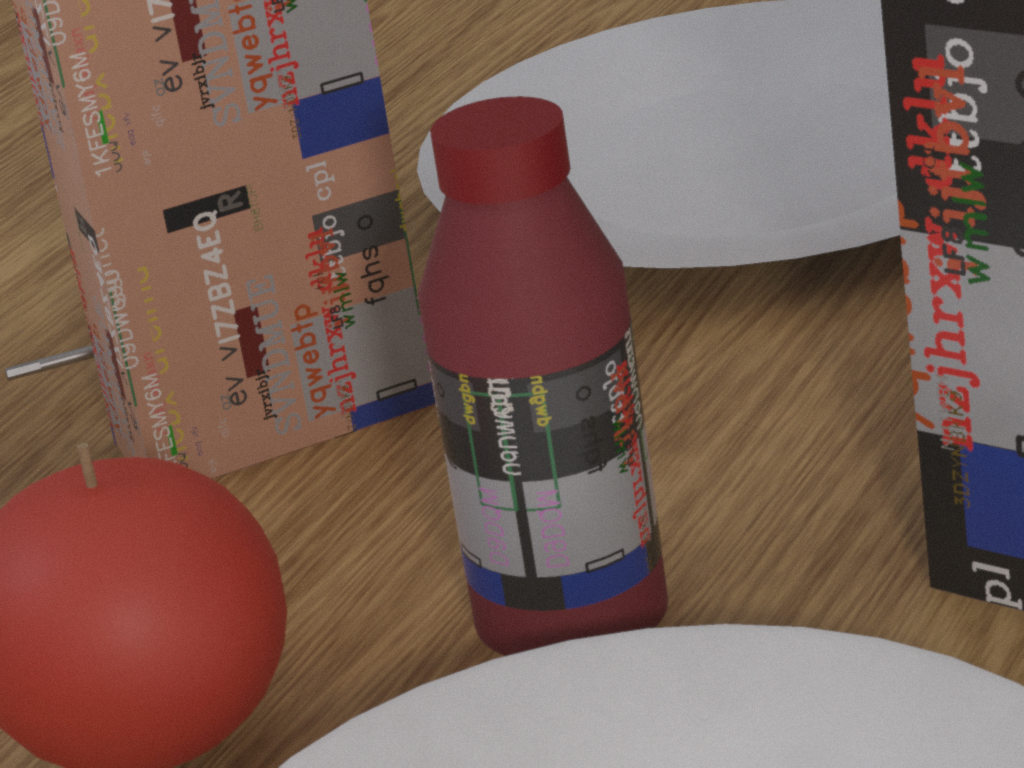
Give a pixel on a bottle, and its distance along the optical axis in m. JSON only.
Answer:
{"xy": [536, 388], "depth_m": 0.644}

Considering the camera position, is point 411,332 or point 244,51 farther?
point 411,332

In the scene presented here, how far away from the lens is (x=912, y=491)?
726mm

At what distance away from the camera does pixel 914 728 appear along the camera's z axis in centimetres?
60.7

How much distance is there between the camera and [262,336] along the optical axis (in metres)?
0.772

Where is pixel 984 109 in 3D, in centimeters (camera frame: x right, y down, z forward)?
(10.1, -5.9, 61.2)

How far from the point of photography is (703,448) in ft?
2.495

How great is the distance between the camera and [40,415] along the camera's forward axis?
832mm

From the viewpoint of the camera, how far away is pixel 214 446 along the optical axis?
30.66 inches

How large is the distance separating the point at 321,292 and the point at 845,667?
0.703 feet

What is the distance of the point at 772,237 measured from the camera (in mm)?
845

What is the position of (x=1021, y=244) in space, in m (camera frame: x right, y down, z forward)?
(0.110, -0.030, 0.622)

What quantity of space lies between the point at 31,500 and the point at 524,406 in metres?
0.113

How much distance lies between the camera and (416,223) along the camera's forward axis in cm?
91.6

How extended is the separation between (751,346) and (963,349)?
0.167m

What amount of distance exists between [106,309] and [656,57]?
0.950 feet

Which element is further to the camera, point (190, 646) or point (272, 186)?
point (272, 186)

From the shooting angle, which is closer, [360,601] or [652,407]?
[360,601]
